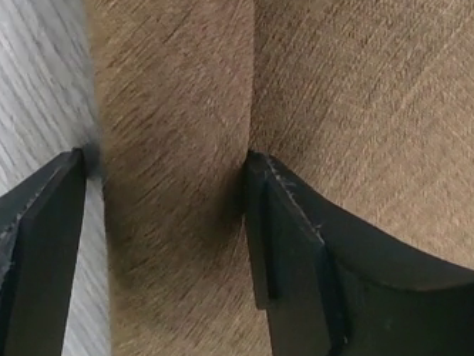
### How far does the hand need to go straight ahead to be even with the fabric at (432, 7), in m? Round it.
0.03 m ahead.

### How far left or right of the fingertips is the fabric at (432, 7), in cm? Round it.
Looks like 7 cm right.

